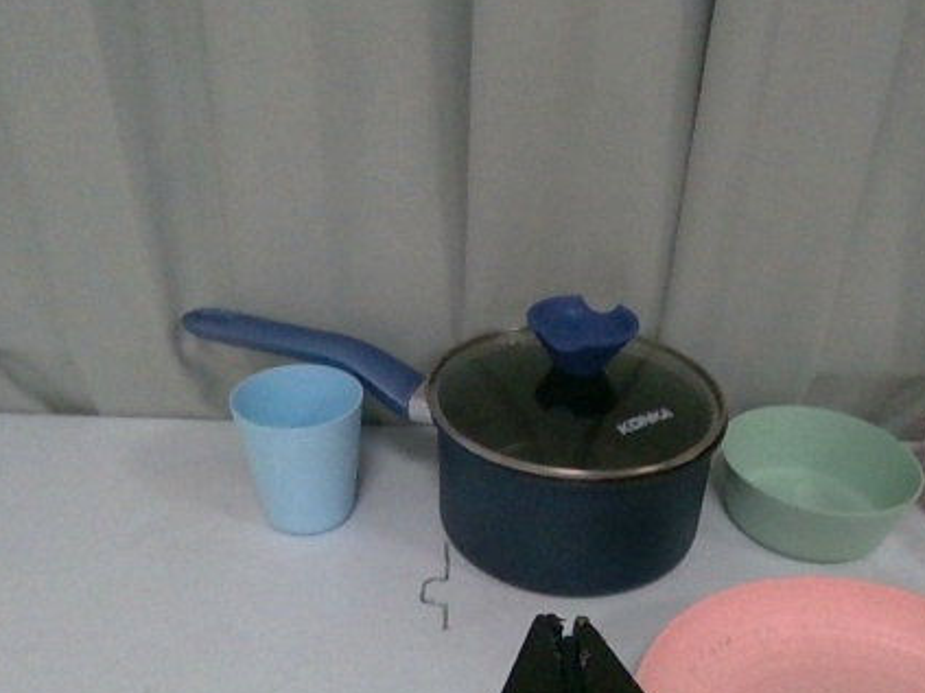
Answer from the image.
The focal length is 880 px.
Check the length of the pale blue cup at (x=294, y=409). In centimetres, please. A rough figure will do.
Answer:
10
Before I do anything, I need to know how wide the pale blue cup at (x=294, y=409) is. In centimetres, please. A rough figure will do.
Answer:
6
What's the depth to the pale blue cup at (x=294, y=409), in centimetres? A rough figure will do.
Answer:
53
